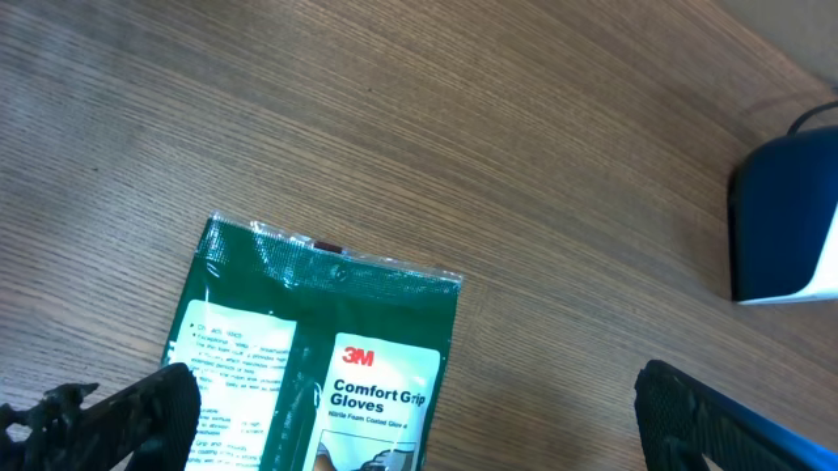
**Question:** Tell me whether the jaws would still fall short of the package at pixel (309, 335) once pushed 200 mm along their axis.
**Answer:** No

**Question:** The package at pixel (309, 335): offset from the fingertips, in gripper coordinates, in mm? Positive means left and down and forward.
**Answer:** +54, +65, +97

